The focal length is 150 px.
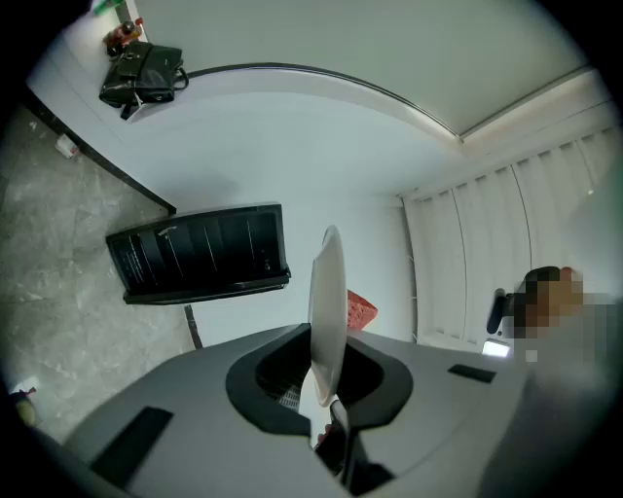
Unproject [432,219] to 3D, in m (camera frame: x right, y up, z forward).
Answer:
(1.534, 0.377, 1.600)

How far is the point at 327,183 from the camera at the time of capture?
1264mm

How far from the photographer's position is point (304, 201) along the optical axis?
146.1cm

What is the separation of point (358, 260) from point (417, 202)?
48.08 inches

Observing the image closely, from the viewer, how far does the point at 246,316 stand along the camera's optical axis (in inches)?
49.06

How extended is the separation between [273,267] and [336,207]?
1.060 meters

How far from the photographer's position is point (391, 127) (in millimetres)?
636

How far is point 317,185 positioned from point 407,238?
4.790ft

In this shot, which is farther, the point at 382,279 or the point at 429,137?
the point at 382,279

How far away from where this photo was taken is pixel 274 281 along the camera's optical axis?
0.730 meters

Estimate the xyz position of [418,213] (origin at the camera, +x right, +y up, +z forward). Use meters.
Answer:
(1.413, 0.477, 1.749)

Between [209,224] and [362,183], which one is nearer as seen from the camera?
[209,224]

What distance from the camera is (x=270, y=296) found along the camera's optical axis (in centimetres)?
132.1

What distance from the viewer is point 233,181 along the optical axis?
945 mm

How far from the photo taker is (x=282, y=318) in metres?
1.321

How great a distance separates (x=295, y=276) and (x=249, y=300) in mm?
491

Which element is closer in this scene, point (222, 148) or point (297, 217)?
point (222, 148)
